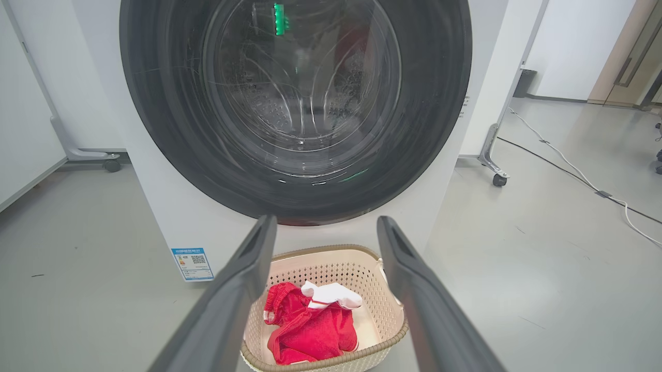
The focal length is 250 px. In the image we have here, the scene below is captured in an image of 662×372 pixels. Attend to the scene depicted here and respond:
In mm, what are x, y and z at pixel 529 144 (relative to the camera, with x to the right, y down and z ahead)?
(1221, -245, 1526)

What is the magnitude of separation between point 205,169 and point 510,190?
1.14m

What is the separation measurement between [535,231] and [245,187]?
0.93m

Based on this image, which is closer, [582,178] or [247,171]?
[247,171]

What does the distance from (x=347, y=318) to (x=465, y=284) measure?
0.36m

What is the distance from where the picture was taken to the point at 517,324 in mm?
544

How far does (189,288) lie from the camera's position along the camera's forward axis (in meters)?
0.57

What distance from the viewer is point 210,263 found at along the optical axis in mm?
538

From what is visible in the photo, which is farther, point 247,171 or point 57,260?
point 57,260

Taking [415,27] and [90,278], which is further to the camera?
[90,278]

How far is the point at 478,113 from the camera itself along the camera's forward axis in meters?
1.05

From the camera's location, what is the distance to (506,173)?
1.17 metres

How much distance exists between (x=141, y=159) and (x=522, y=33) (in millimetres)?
1201

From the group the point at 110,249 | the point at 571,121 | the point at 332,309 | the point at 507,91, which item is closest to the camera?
the point at 332,309

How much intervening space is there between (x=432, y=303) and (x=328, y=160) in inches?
15.77

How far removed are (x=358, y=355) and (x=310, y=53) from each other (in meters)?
0.44

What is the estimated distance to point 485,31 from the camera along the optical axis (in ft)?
1.14

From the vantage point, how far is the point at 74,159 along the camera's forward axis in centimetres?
98.3

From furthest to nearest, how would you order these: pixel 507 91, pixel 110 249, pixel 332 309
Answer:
1. pixel 507 91
2. pixel 110 249
3. pixel 332 309

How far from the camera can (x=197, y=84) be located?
13.99 inches

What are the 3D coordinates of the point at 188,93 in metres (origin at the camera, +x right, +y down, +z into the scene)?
(-0.200, -0.127, 0.351)

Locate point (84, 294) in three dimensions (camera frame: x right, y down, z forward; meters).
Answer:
(-0.552, 0.246, 0.541)

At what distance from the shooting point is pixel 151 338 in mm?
478
